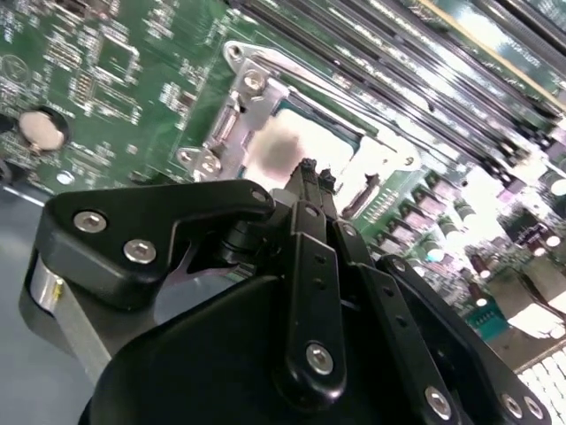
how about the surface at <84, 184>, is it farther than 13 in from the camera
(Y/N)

N

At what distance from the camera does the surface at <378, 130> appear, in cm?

It's 16.0 cm away.

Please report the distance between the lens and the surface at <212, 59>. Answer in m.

0.151 m.

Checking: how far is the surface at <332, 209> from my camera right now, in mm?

Its depth is about 136 mm.

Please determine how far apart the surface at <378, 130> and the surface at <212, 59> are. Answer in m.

The distance is about 0.080 m.

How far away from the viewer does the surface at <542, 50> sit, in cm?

Estimated at 13.6 cm.

